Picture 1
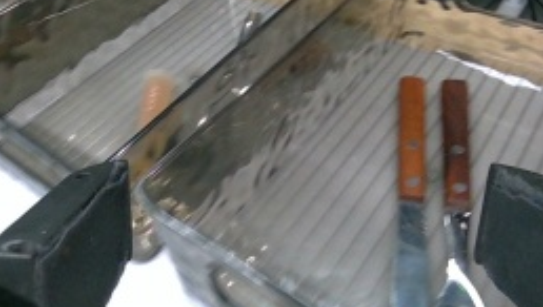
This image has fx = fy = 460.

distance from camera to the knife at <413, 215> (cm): 23.6
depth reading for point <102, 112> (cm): 31.3
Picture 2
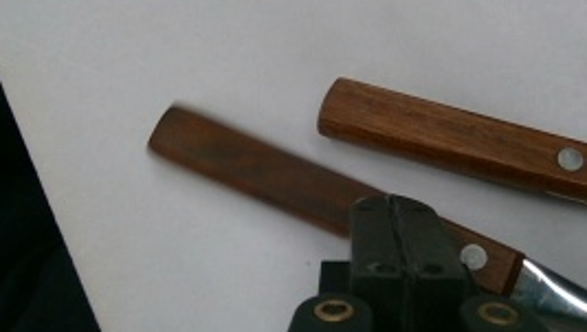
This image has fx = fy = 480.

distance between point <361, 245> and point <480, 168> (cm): 4.7
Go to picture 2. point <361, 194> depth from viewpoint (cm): 10.8
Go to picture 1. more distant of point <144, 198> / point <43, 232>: point <144, 198>
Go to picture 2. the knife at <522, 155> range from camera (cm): 10.7
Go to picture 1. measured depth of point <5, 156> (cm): 24.9
